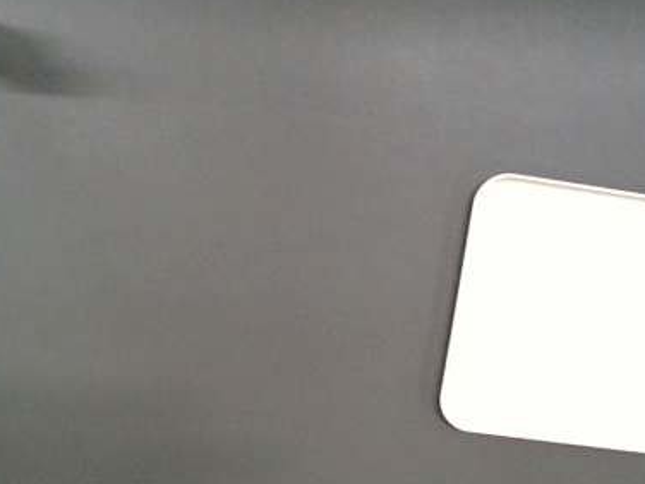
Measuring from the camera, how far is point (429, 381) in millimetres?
659

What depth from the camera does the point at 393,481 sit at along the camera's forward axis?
0.668 metres

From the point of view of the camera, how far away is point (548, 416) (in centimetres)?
66.1

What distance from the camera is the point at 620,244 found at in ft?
2.116

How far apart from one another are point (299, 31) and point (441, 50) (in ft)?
0.441

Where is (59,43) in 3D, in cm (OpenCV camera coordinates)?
(-24.3, -18.3, 62.8)

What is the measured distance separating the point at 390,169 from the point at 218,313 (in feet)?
0.715

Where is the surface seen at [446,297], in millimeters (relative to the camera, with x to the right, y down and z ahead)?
(123, 56, 651)

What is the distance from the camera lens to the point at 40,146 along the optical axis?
63.6 cm

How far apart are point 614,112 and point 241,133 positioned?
360mm

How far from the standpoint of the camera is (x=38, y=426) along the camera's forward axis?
658mm

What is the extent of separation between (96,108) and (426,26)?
31.8cm

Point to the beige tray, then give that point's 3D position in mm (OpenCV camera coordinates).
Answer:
[638, 316], at (320, 75, 652)

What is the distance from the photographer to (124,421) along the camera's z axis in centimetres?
65.9

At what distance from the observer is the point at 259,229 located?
0.644 m
